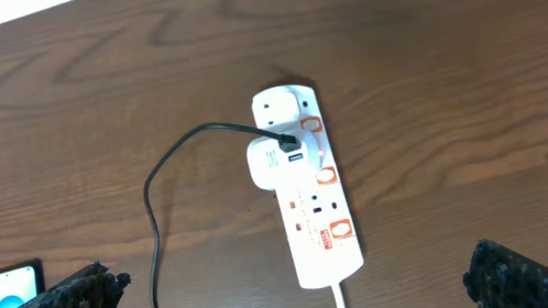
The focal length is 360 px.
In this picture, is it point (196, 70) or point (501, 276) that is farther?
point (196, 70)

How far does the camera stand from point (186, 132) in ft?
1.387

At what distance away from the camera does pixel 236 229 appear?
1.287 feet

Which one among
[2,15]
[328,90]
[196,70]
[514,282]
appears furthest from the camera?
[2,15]

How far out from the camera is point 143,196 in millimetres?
414

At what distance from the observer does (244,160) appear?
1.330 ft

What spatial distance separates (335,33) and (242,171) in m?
0.194

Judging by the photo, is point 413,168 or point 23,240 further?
point 23,240

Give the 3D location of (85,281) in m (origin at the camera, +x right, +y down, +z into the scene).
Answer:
(-0.044, 0.029, 0.082)

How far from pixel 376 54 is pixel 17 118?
1.508 ft

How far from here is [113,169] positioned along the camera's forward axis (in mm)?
428

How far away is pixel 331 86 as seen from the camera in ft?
1.334

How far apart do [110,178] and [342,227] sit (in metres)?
0.276

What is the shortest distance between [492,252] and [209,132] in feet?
1.184

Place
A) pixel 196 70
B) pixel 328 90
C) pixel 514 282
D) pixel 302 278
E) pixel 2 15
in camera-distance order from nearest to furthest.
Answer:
1. pixel 514 282
2. pixel 302 278
3. pixel 328 90
4. pixel 196 70
5. pixel 2 15

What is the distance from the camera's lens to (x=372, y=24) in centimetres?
41.4

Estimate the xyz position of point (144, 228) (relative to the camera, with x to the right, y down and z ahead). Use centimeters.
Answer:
(-14.8, 8.5, 40.8)

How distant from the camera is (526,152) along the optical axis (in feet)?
1.189

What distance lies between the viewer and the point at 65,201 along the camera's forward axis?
42.9cm

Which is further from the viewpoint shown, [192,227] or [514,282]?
[192,227]

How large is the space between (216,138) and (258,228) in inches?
4.50

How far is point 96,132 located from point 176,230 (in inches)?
6.38

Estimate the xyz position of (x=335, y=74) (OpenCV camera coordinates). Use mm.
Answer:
(70, -91, 409)
